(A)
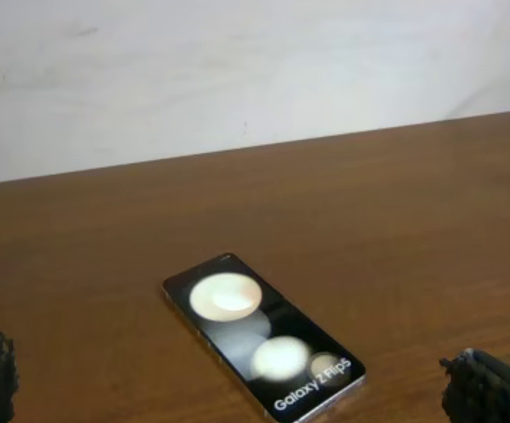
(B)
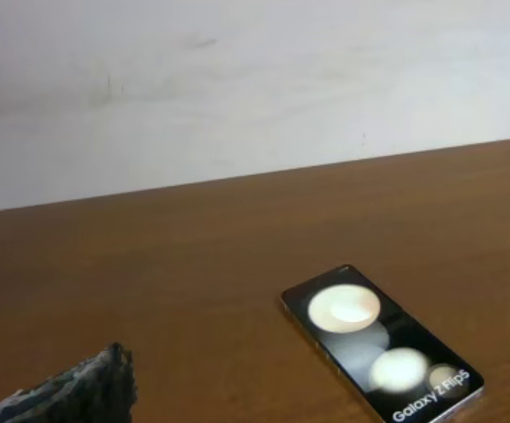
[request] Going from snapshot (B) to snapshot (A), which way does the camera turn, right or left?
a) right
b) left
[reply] a
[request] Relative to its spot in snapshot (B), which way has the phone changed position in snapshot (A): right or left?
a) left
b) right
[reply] a
